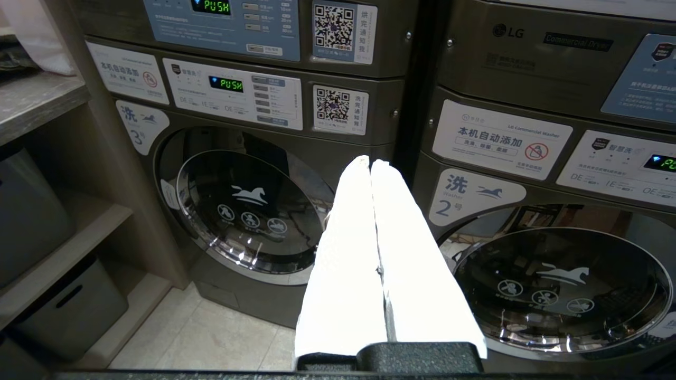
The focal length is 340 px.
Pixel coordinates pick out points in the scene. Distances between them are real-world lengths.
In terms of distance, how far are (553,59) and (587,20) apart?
0.054 m

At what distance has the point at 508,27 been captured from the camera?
1.484 feet

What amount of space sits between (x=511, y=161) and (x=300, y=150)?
388mm

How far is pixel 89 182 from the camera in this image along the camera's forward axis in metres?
1.053

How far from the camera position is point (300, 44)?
55.6 centimetres

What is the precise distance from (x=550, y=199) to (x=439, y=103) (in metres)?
0.257

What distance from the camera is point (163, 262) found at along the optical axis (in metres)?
1.262

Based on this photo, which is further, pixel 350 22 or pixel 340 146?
pixel 340 146

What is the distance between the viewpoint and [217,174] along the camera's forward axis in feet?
2.786

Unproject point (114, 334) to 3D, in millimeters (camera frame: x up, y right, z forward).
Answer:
(-483, -771, 1188)

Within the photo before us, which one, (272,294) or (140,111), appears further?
(272,294)

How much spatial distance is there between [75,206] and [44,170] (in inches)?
6.48

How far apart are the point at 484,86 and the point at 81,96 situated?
86.2 centimetres

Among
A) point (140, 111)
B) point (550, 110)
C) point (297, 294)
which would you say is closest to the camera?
point (550, 110)

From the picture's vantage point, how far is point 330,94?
1.981 ft

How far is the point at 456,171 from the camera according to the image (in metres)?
0.624

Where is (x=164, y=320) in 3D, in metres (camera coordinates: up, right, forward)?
(-0.472, -0.649, 1.292)

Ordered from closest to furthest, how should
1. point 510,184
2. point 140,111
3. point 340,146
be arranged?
point 510,184
point 340,146
point 140,111

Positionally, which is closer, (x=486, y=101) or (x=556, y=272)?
(x=486, y=101)

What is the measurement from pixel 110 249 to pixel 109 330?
1.032 feet

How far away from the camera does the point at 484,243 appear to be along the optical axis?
0.721 metres

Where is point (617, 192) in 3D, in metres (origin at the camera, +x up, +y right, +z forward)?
(0.004, 0.447, 0.549)

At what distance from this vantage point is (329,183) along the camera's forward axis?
747mm
